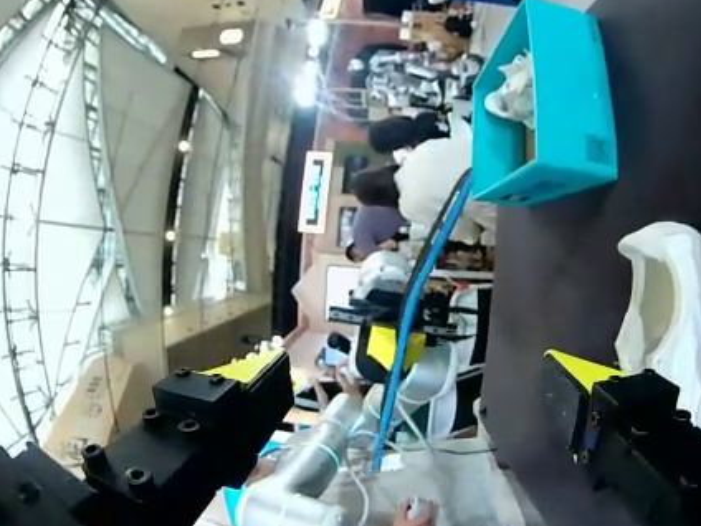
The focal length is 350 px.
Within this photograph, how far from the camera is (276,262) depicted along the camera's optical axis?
7.959m

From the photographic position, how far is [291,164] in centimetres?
735.3

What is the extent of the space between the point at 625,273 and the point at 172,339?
6696 millimetres

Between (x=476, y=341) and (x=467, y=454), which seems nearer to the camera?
(x=467, y=454)

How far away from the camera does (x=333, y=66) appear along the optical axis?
6185 millimetres

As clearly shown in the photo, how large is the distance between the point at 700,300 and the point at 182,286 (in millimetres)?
6935

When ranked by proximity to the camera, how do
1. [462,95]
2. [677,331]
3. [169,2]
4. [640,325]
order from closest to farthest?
[677,331], [640,325], [462,95], [169,2]

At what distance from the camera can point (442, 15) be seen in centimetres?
412.9

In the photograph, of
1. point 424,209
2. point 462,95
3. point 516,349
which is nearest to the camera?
point 516,349

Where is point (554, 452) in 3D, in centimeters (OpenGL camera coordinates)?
(35.4, -36.8, -49.7)

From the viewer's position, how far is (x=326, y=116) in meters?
6.890

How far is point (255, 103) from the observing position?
6594 millimetres

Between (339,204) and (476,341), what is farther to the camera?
(339,204)

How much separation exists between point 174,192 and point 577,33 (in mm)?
6666

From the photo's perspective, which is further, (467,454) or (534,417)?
(467,454)

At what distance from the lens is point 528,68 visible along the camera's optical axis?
485mm

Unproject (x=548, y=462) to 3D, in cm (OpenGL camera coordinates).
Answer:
(35.2, -39.9, -51.1)

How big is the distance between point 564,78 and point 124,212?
5.843 m

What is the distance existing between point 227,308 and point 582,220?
759.0 cm

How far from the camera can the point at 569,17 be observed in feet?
1.206

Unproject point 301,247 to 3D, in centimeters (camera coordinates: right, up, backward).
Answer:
(-110.3, 34.0, -781.0)

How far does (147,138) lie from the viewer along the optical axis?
5.016 meters

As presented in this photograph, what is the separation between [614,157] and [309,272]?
7381 mm
